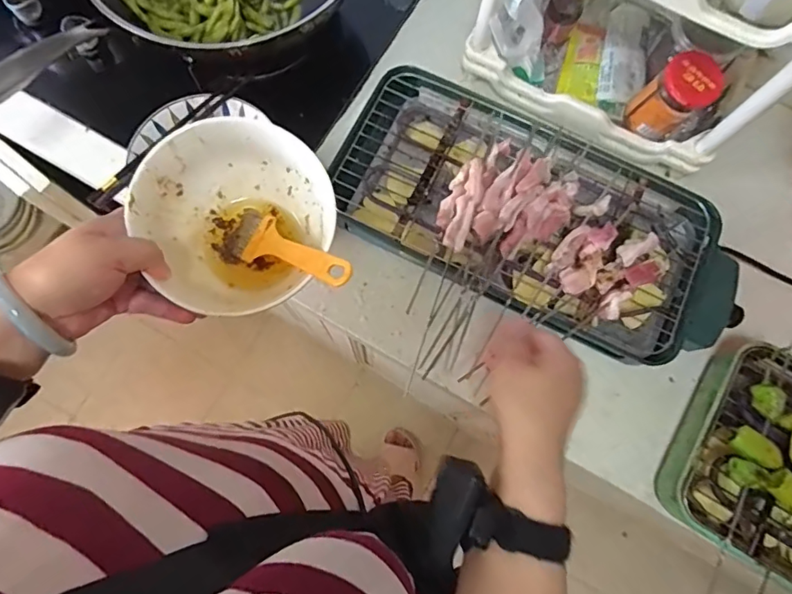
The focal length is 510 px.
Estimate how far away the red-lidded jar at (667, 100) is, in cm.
61.2
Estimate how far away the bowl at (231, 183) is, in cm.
41.8
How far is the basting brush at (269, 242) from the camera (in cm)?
40.4
